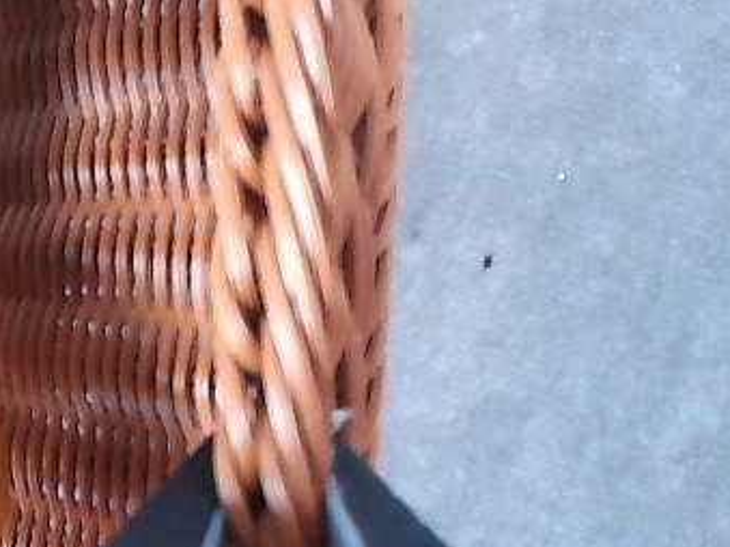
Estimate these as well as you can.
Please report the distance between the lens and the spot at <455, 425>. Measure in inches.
~11.3 in

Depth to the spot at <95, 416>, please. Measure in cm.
~20.2 cm

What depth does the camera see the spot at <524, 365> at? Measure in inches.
~11.2 in

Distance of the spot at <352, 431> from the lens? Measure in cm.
~13.7 cm

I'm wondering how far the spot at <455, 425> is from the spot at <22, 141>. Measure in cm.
~14.5 cm

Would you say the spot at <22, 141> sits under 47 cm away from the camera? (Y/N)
Y

